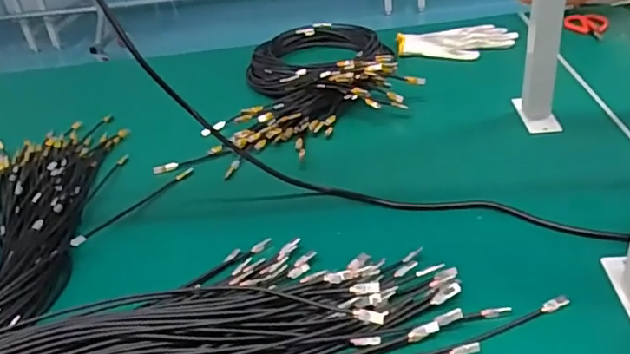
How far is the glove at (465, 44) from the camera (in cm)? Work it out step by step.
Edge pixels: (397, 50), (518, 38)
True size ≈ 20.9 cm
Size in the image = √((518 - 397)² + (50 - 38)²) = 122 px
Focal length ≈ 560 px
Depth = focal length · true size / size in the image = 560 · 20.9 / 122 = 95.9 cm
